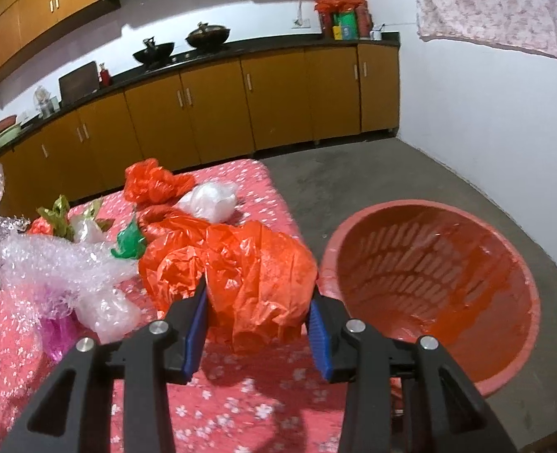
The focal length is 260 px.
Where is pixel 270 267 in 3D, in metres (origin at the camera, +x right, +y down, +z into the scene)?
(-0.003, 0.016, 0.098)

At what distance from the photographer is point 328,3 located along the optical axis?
1397 mm

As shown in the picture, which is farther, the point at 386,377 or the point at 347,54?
the point at 347,54

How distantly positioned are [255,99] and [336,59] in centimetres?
61.6

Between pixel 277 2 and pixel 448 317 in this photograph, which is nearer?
pixel 448 317

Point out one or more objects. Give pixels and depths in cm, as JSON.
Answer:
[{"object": "red basket", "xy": [445, 290], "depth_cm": 34.7}, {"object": "orange plastic bag", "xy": [242, 273], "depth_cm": 10.0}]

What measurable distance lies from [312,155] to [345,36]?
976mm

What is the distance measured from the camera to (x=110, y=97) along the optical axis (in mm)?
1189

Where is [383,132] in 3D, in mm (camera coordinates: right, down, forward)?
(867, -748, 1856)

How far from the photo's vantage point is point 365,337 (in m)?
0.072

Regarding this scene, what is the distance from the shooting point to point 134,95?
1236mm

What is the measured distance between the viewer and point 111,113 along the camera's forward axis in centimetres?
124.8

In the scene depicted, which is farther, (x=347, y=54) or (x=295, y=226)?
(x=347, y=54)

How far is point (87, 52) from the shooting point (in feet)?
4.206

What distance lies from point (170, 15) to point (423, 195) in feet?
7.165

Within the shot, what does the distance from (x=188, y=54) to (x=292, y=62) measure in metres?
0.704

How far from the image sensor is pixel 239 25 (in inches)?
60.56

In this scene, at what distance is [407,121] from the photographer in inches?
64.44
